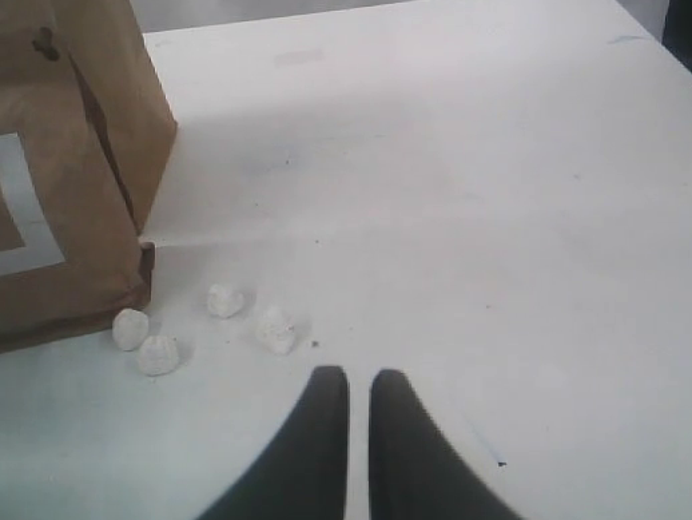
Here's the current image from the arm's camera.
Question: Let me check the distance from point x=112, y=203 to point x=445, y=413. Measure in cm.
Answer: roughly 19.6 centimeters

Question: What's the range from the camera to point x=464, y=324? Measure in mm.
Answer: roughly 339 millimeters

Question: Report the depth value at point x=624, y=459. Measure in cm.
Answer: roughly 27.2 centimeters

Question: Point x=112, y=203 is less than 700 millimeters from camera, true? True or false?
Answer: true

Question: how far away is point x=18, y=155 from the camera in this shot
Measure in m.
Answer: roughly 0.303 meters

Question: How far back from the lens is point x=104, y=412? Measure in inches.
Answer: roughly 12.8 inches

